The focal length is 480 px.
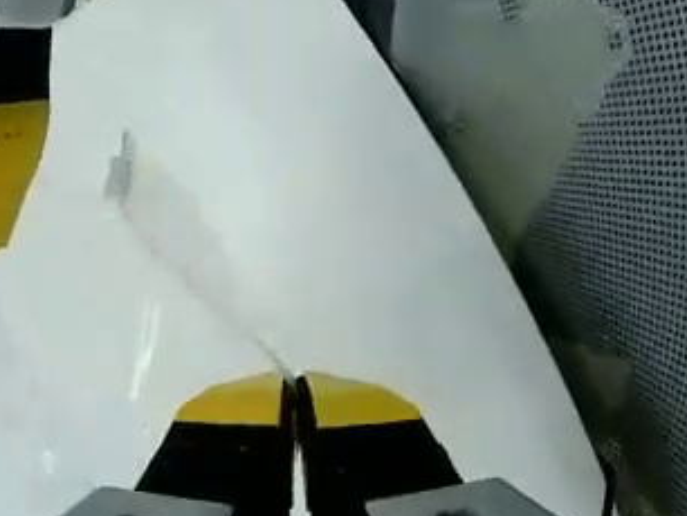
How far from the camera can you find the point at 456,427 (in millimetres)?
216

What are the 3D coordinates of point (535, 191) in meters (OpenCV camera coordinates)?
(0.109, -0.033, 0.253)

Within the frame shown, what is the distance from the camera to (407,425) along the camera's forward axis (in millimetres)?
94

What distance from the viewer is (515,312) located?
0.745 feet

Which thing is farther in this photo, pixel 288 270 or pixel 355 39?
pixel 355 39

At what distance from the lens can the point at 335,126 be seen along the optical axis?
317 millimetres

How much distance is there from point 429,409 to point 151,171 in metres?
0.287

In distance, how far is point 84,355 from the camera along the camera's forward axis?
312mm

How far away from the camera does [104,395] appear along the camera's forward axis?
29.1 centimetres

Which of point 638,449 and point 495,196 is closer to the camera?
point 638,449

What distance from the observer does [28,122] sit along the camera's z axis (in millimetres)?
97

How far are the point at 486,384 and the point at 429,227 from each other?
0.305 ft

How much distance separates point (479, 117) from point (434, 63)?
5.0 cm

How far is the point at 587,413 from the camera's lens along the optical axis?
0.221 meters

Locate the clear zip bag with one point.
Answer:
[149,214]

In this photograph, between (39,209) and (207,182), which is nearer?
(207,182)

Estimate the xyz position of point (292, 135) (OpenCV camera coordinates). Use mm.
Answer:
(-36, -86, 327)

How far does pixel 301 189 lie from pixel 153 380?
0.520 ft
